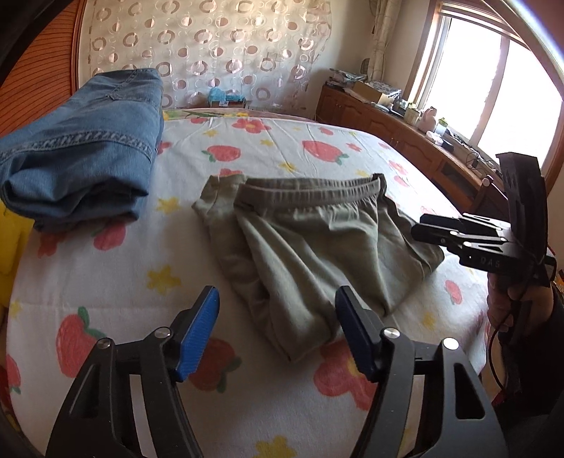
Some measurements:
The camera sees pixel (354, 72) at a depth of 167.6 cm.
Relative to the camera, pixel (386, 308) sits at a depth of 14.4 cm.
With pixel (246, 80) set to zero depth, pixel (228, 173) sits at -131.3 cm.
